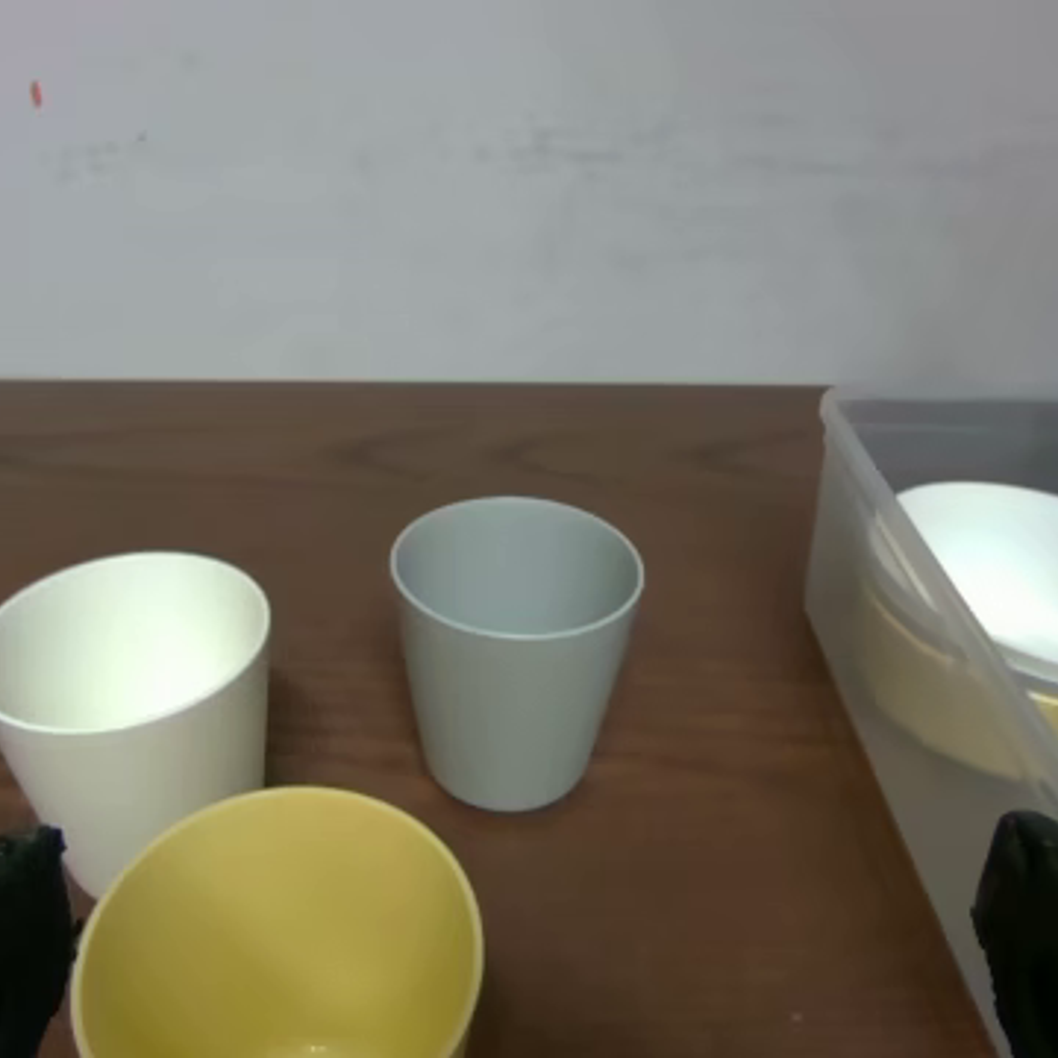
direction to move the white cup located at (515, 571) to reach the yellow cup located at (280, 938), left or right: left
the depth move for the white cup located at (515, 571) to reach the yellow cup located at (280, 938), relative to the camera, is closer
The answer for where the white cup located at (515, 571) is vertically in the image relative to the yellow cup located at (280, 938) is up.
